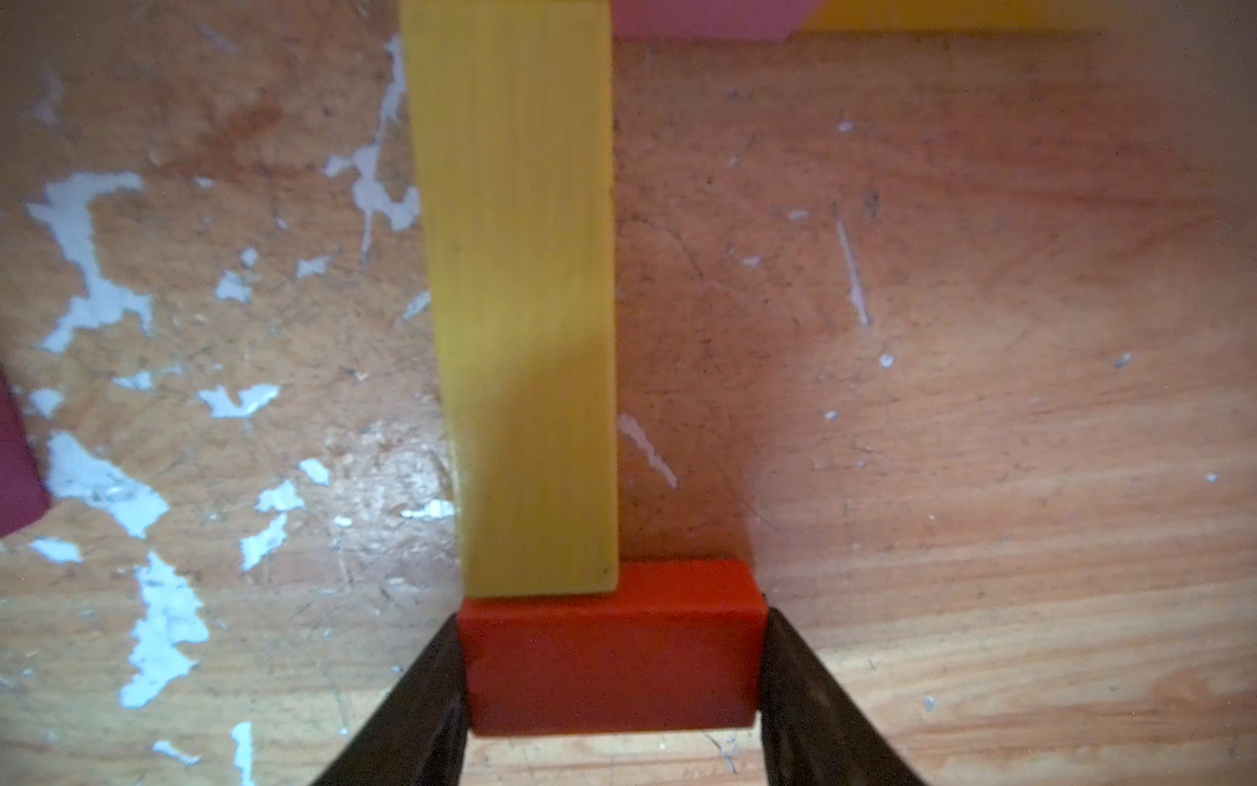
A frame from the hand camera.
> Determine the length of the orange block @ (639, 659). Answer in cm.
Probably 5.7 cm.
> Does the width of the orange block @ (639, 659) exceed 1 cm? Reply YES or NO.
YES.
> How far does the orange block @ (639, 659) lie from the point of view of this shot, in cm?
8.5 cm or so.
